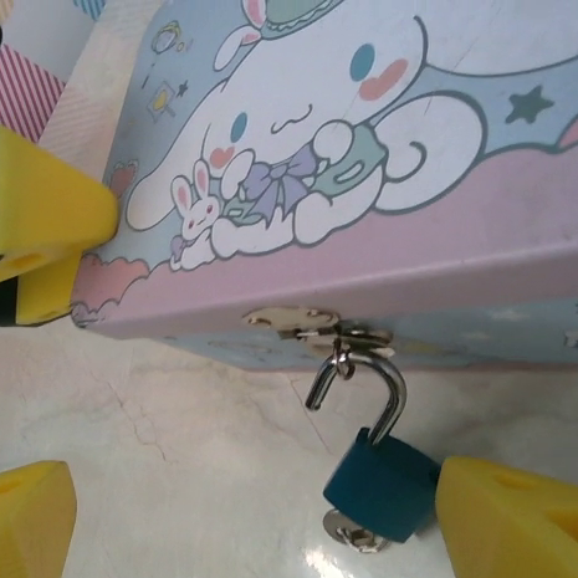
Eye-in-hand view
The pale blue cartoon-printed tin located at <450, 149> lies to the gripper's right.
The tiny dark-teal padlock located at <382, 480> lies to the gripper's right.
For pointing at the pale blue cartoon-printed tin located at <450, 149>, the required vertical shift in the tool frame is up.
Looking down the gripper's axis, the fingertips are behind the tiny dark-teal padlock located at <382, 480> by 0.018 meters.
